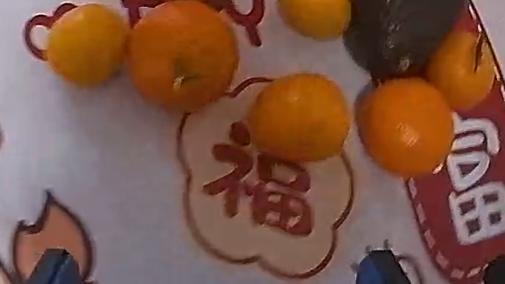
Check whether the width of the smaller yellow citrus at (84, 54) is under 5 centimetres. Yes
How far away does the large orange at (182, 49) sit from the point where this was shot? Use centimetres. It's roughly 20.5 centimetres from the lens.
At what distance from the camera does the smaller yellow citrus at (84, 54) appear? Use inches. 8.2 inches.
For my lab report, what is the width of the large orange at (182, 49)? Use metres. I'd estimate 0.044 metres.
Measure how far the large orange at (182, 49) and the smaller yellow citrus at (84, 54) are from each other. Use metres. I'd say 0.039 metres.
